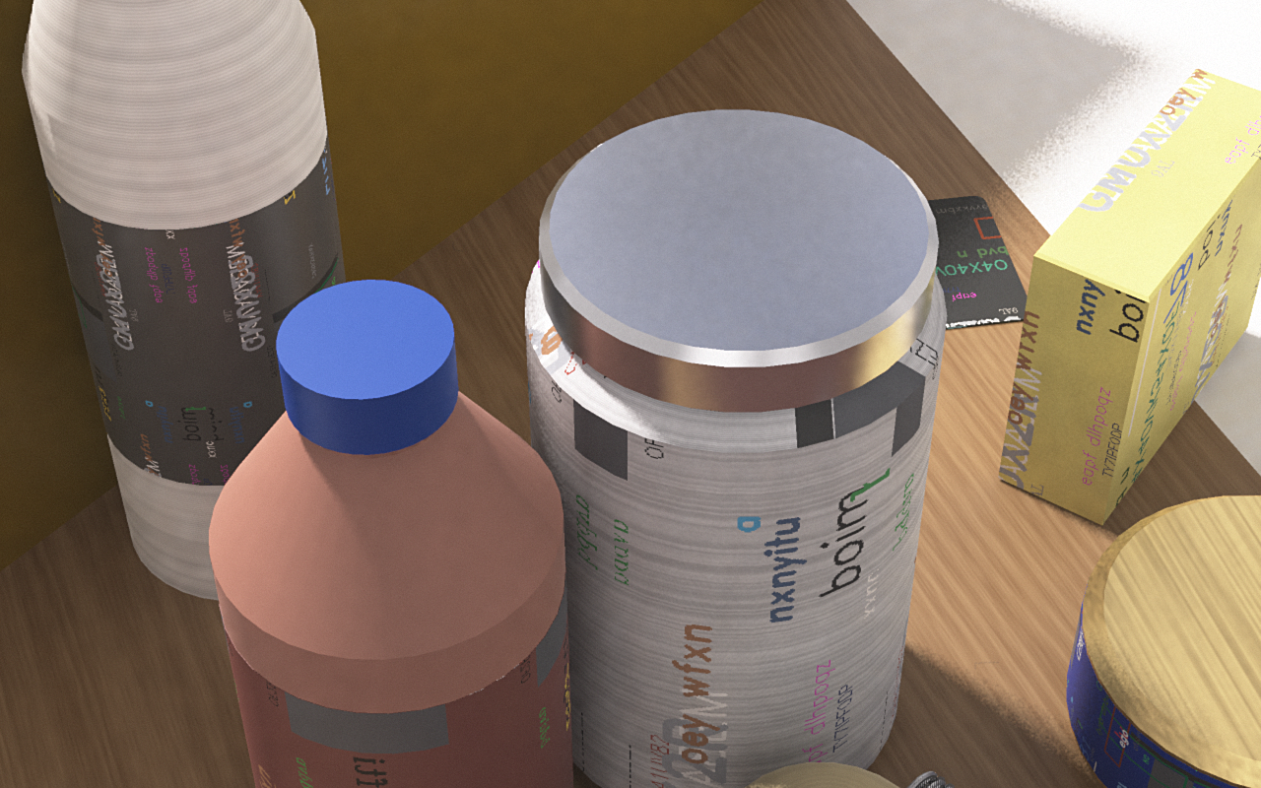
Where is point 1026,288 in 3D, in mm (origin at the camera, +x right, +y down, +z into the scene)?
(109, -29, 610)

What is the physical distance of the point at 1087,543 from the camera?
1.777 feet

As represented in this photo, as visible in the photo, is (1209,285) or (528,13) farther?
(528,13)

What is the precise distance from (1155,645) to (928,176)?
211mm

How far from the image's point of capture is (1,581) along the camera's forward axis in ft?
1.75

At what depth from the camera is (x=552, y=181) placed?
2.117 feet

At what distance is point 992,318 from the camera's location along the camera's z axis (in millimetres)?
600

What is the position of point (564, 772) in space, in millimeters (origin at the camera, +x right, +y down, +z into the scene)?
(-13, 76, 444)

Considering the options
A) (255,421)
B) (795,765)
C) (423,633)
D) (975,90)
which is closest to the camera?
(423,633)

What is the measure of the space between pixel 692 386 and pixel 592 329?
21 mm

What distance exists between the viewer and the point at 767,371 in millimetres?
387

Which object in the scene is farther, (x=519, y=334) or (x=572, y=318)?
(x=519, y=334)

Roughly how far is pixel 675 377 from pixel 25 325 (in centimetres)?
18.7

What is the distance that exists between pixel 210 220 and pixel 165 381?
47 mm

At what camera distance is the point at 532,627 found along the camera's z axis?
0.40 metres

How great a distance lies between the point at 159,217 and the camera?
1.467ft

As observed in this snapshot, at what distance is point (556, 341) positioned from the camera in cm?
41.2

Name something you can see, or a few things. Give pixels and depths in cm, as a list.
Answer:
- bottle (392, 566): 37.9 cm
- box (1138, 299): 49.6 cm
